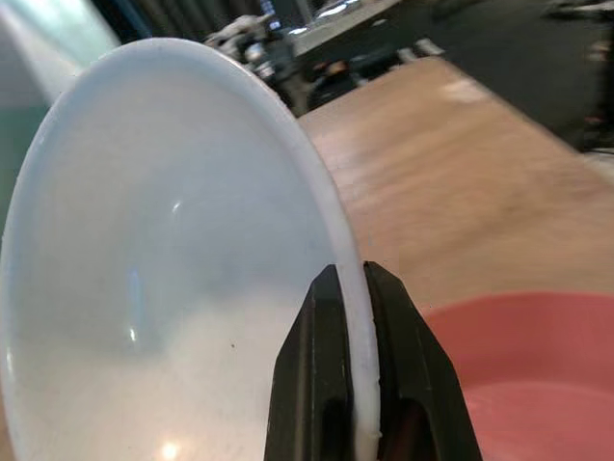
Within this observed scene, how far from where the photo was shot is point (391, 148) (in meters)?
0.363

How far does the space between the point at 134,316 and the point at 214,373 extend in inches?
1.70

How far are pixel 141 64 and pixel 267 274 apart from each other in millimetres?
69

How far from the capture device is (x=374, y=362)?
0.068 metres

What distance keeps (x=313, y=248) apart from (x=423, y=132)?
288mm

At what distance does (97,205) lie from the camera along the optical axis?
0.149 metres

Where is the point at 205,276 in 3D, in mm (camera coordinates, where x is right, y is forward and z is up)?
(-36, 138, -16)

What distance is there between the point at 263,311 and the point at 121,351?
0.070 meters

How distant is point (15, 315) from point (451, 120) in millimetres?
345

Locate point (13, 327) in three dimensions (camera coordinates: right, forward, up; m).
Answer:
(-0.112, 0.150, -0.037)

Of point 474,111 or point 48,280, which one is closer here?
point 48,280

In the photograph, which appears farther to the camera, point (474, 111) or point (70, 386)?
point (474, 111)

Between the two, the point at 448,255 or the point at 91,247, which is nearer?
the point at 91,247

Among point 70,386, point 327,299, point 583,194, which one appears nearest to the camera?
point 327,299

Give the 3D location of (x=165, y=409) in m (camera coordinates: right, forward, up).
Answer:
(-0.053, 0.147, -0.067)

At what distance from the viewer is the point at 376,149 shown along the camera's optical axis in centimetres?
37.3

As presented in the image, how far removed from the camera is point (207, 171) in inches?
5.12

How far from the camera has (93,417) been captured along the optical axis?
0.148m

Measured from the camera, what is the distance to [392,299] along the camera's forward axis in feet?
0.255

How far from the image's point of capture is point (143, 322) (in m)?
0.154

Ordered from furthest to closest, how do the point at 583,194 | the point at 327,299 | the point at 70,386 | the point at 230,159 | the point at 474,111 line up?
the point at 474,111, the point at 583,194, the point at 70,386, the point at 230,159, the point at 327,299

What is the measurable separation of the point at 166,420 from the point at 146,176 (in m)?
0.090

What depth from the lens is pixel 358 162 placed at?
14.47 inches
